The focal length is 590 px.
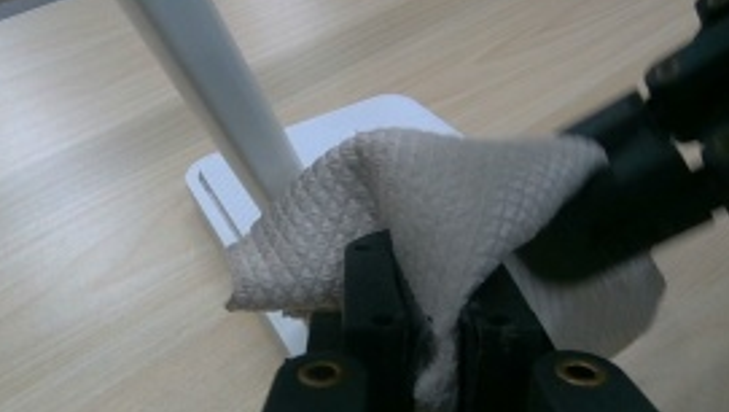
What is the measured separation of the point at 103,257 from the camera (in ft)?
0.848

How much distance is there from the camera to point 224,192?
24.9 centimetres

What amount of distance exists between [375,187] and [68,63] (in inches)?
15.07

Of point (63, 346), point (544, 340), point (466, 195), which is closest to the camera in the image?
point (544, 340)

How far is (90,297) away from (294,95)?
6.49 inches

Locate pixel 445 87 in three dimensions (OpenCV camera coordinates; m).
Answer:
(0.046, -0.067, 0.337)

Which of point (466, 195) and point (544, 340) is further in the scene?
point (466, 195)

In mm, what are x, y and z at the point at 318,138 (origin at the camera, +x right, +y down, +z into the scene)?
(-22, -32, 280)

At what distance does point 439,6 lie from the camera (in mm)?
418

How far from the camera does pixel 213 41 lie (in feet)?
0.317

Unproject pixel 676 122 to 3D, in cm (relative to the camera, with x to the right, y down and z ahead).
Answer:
(6.9, -1.8, 13.0)

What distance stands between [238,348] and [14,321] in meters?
0.098

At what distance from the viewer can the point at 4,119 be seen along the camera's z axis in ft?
1.185

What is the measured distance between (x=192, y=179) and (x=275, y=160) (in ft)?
0.572

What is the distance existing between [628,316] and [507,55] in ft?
0.806

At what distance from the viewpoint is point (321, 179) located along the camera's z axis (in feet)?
0.362

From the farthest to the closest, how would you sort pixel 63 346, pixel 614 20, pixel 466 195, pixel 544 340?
pixel 614 20
pixel 63 346
pixel 466 195
pixel 544 340

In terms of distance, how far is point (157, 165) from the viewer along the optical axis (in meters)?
0.307

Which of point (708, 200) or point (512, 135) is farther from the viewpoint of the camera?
point (512, 135)

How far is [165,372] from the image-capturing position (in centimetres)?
20.9

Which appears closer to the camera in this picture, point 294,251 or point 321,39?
point 294,251

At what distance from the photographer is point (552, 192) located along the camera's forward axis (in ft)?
0.317

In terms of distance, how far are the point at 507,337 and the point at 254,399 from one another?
0.143 metres
